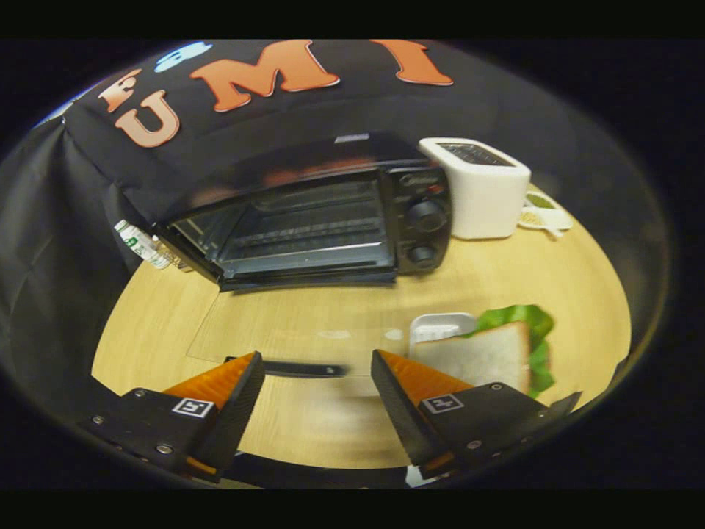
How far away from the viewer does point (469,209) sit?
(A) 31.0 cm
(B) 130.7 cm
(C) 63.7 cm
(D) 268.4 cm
A
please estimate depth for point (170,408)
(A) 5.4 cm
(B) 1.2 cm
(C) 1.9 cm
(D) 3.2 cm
A
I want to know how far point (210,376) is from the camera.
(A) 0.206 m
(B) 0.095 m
B
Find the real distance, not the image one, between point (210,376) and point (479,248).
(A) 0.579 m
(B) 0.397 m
B
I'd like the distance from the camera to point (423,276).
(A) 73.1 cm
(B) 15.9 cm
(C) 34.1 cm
C
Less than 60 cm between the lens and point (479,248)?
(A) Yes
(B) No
A
